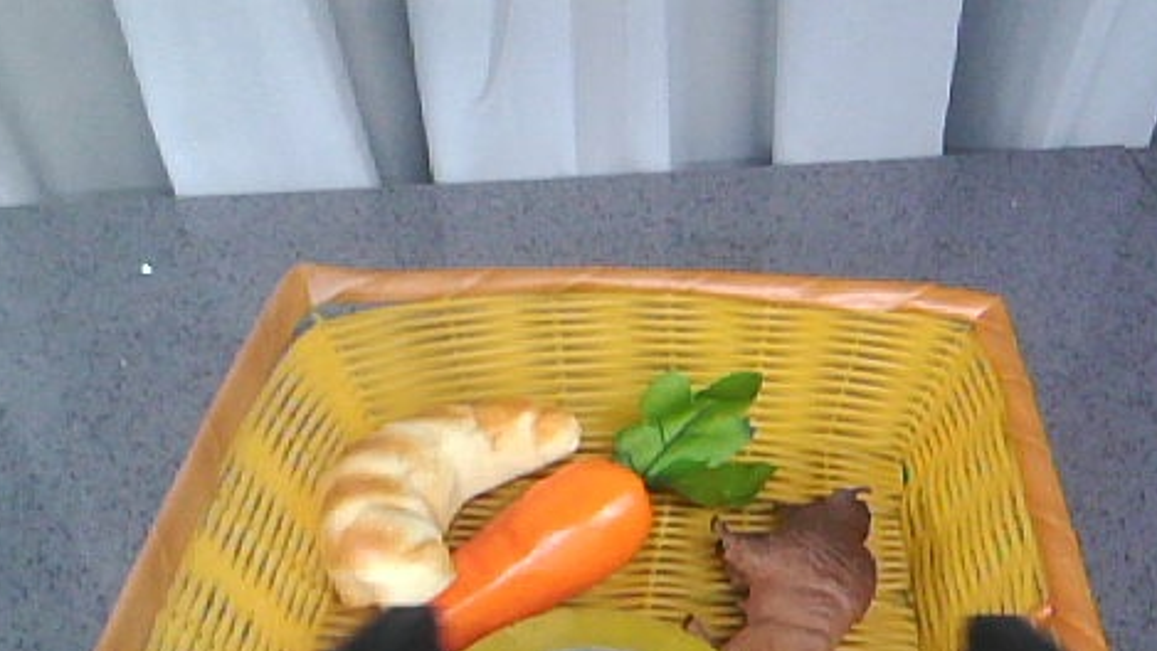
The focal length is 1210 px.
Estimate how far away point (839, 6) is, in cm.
59.2
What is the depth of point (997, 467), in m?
0.44
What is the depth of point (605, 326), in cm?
48.1
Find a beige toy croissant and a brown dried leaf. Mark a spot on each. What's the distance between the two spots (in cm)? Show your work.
Beige toy croissant: pixel (420, 491), depth ≈ 41.6 cm
Brown dried leaf: pixel (798, 588), depth ≈ 41.8 cm
Difference in the image plane ≈ 13.4 cm
Depth difference = 41.8 - 41.6 = 0.2 cm
Total distance = √(difference in the image plane² + depth difference²) = √(13.4² + 0.2²) = 13.4 cm
